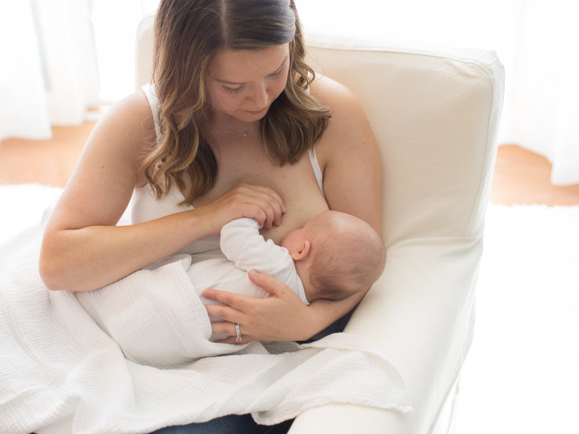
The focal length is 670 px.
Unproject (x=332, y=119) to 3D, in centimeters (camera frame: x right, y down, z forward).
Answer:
(9, -22, 148)

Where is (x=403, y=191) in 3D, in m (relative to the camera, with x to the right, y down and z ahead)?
(0.26, -0.06, 1.54)

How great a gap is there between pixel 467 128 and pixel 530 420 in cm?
99

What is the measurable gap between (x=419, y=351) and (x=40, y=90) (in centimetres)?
286

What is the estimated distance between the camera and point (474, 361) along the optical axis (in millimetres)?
2173

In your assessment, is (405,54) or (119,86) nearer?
(405,54)

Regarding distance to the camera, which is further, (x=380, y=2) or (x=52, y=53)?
(x=52, y=53)

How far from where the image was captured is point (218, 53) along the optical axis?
123 cm

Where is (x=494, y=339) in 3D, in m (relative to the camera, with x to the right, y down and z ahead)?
(0.68, 0.41, 2.27)

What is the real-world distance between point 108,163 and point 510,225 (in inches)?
78.0

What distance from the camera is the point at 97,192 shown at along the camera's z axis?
4.57 feet

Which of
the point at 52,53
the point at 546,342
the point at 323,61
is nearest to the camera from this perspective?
the point at 323,61

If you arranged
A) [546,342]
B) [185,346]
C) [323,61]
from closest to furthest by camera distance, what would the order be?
[185,346]
[323,61]
[546,342]

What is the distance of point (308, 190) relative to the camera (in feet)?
4.94

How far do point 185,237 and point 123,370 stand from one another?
0.30m

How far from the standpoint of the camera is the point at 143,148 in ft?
4.72

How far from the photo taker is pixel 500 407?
6.60 feet

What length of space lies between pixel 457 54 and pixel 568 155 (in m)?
1.89

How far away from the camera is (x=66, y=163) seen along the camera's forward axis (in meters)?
3.38

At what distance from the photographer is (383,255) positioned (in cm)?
139

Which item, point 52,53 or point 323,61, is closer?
point 323,61

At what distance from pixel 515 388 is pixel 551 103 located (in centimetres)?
172

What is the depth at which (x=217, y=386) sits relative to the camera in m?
1.27
